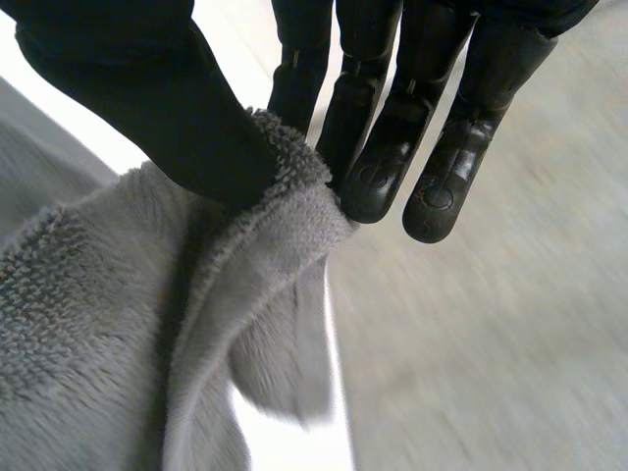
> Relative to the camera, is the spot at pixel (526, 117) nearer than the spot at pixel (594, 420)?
no
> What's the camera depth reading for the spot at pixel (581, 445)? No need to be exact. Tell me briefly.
About 494 mm from the camera.
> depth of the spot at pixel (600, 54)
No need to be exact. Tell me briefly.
Close to 699 mm.
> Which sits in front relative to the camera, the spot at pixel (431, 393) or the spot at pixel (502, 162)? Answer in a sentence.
The spot at pixel (431, 393) is nearer.
